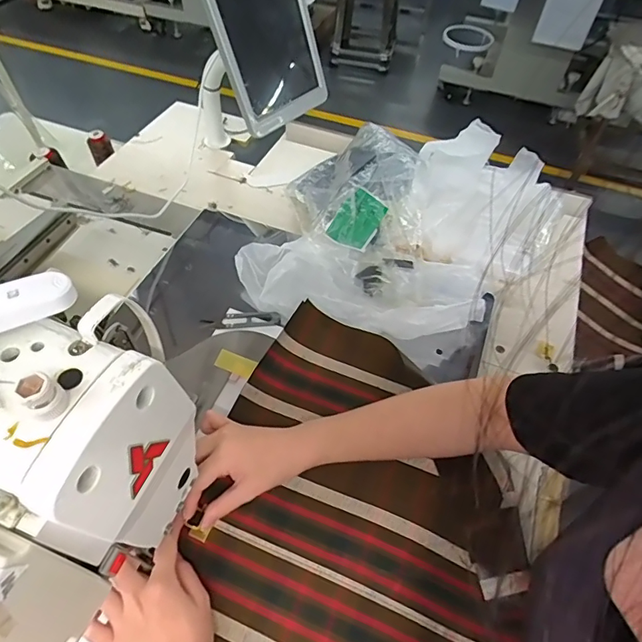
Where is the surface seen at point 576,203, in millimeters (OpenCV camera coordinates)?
(438, -202, 795)

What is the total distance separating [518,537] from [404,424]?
14.7cm

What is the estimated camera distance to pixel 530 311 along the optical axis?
0.66 metres

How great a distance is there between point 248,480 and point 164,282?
31.7cm

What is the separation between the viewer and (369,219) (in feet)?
2.15

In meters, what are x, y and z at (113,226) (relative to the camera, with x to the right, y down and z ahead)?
(-0.311, -0.141, 0.698)

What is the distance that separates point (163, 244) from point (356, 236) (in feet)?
0.93

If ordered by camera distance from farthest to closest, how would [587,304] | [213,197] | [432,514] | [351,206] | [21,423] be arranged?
[587,304]
[213,197]
[351,206]
[432,514]
[21,423]

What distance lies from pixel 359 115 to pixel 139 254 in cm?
219.8

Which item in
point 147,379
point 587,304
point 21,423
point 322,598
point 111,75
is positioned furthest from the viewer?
point 111,75

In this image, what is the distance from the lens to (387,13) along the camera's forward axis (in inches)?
95.56

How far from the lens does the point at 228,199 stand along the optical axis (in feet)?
2.48

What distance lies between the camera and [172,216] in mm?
736

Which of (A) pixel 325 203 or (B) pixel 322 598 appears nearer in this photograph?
(B) pixel 322 598

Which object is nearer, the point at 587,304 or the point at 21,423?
the point at 21,423

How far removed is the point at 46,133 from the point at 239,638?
0.99 meters

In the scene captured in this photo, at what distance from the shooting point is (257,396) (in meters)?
0.52

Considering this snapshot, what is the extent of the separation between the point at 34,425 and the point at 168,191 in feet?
1.97

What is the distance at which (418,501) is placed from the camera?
0.46 meters

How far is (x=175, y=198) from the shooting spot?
2.449 ft

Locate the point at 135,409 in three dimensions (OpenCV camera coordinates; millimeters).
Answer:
(-104, 50, 262)

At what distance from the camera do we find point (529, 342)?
2.022 feet

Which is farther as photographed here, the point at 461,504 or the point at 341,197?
the point at 341,197
